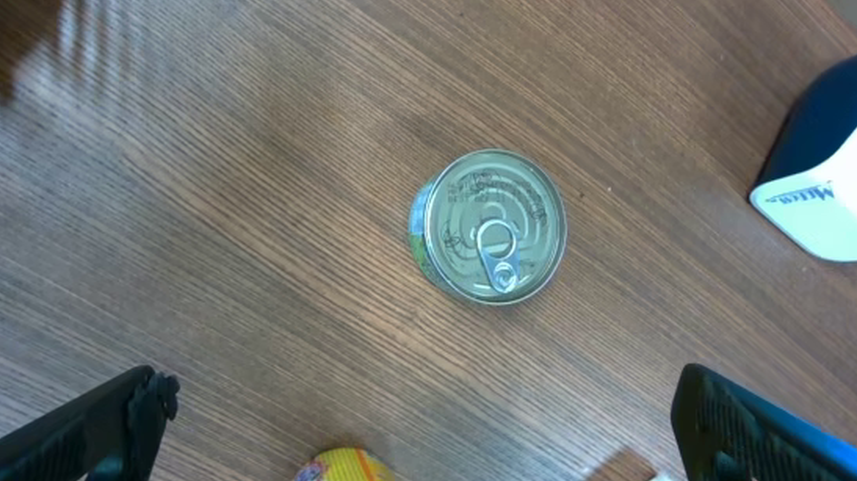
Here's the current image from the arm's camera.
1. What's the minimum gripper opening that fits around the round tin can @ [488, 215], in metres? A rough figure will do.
0.08 m
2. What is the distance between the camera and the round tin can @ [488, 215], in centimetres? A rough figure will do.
25 cm
